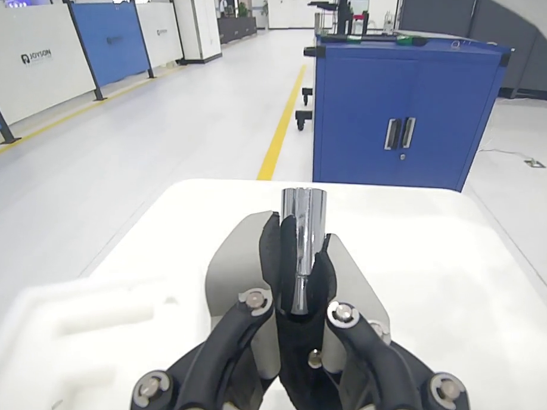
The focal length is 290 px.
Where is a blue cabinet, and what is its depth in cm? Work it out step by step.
Position in the image: (409, 114)
Endpoints: (315, 105), (488, 116)
Apparent span = sqrt((488 - 315)**2 + (116 - 105)**2) = 173 px
Physical span ~ 62.1 cm
Distance = focal length * physical span / apparent span = 290 * 62.1 / 173 = 104.1 cm
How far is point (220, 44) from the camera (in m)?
5.617
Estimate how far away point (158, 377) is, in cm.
7.2
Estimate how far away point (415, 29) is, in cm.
349.5
